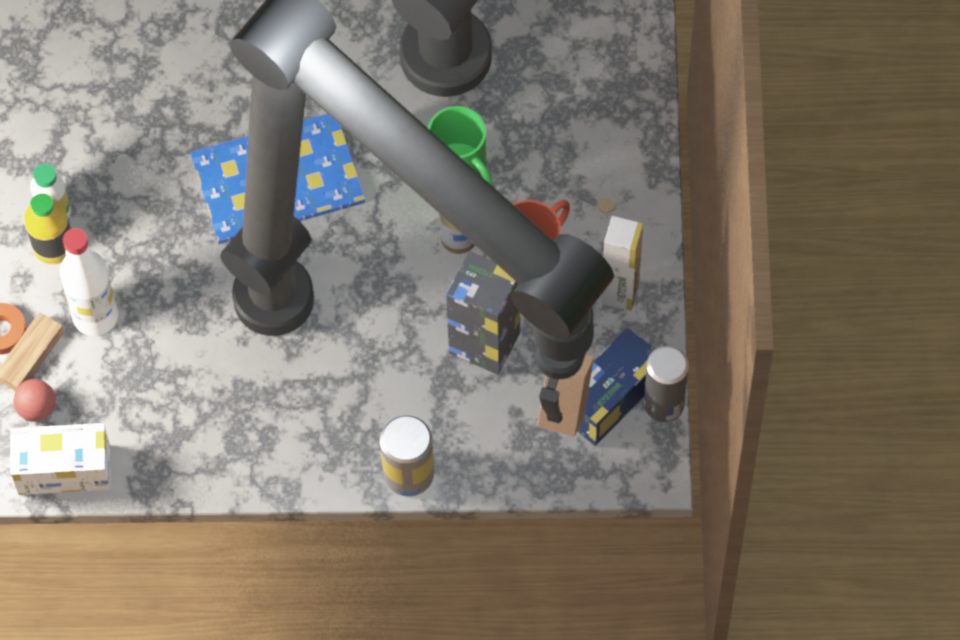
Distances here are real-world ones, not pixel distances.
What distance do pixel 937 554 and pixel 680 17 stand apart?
0.985 meters

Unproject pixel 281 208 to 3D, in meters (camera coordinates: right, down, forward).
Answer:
(-0.245, -0.137, 4.266)

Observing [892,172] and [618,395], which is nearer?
[618,395]

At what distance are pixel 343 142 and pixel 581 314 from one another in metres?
0.867

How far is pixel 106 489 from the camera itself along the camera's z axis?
4499 millimetres

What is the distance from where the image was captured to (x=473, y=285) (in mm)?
4409

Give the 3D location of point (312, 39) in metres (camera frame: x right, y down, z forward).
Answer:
(-0.186, -0.311, 3.842)

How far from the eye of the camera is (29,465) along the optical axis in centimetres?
443.8

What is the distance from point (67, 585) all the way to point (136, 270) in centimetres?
69.8

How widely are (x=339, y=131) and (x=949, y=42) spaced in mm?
1244

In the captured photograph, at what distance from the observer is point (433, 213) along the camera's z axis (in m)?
4.663

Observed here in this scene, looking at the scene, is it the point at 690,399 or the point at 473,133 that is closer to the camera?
the point at 473,133

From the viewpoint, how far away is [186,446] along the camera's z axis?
4.525m

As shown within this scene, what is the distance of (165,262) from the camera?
463.7 centimetres

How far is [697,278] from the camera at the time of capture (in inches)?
205.10

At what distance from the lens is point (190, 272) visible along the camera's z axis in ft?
15.191

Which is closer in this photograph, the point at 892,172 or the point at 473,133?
the point at 473,133
